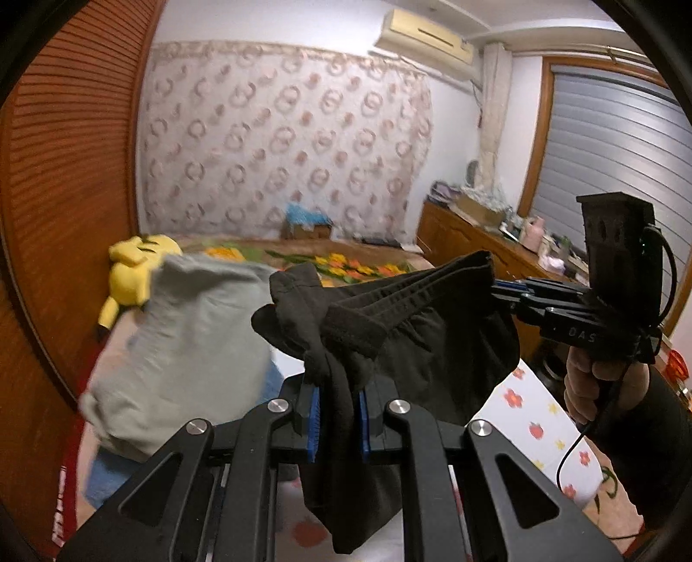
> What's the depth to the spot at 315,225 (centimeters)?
Its depth is about 187.9 centimeters.
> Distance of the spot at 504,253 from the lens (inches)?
The depth is 56.6 inches.
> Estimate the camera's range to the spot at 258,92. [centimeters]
Roughly 141.5 centimeters.
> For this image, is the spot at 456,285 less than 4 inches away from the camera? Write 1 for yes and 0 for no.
0
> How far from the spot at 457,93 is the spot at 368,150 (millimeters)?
Roughly 1084 millimeters in a straight line.
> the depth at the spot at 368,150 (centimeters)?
The depth is 185.9 centimeters.
